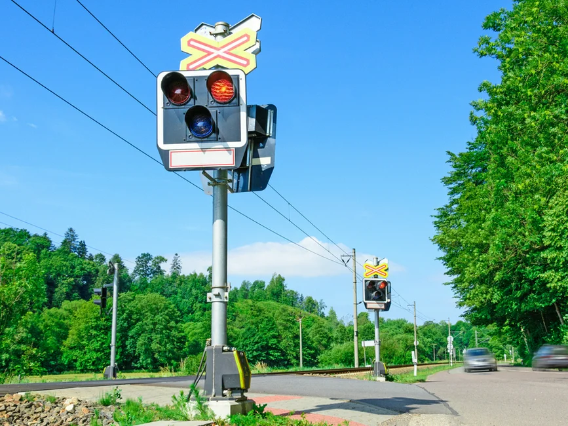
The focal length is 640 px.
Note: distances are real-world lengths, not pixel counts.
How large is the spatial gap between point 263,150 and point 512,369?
137 feet

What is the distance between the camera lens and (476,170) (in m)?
46.3

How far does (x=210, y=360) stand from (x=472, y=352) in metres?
38.5

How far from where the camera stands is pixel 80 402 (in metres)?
10.1

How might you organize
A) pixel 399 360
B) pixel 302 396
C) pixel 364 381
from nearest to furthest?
1. pixel 302 396
2. pixel 364 381
3. pixel 399 360

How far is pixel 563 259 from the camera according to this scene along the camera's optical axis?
2906cm

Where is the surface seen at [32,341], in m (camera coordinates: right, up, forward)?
(-28.06, -14.31, 72.62)

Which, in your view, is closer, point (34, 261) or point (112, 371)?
point (112, 371)

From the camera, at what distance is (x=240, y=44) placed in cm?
725

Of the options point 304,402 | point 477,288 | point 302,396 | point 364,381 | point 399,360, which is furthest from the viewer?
point 399,360

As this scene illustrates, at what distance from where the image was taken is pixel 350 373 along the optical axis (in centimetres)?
2922

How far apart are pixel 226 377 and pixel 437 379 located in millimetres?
19310

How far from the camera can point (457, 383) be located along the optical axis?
19.5 metres

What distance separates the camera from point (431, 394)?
42.9 feet

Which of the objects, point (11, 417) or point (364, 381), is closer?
point (11, 417)

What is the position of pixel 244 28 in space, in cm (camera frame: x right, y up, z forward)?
(-46, 214, 742)

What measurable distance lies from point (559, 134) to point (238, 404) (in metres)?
15.8

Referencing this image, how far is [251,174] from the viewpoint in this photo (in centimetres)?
727

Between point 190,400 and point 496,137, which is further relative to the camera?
point 496,137

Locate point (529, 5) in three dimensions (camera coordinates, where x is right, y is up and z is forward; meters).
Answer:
(9.96, 8.43, 25.44)

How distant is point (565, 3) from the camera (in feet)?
65.4

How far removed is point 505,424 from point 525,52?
18.5 meters

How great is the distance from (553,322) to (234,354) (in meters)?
41.7
